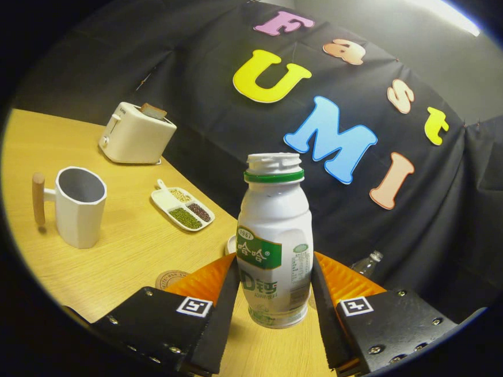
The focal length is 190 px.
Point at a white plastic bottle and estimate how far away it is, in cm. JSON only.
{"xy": [274, 250], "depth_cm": 9.9}
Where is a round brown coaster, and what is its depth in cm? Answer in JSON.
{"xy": [170, 276], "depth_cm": 24.0}
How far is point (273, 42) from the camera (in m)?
0.812
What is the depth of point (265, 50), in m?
0.815
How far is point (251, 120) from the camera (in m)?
0.819
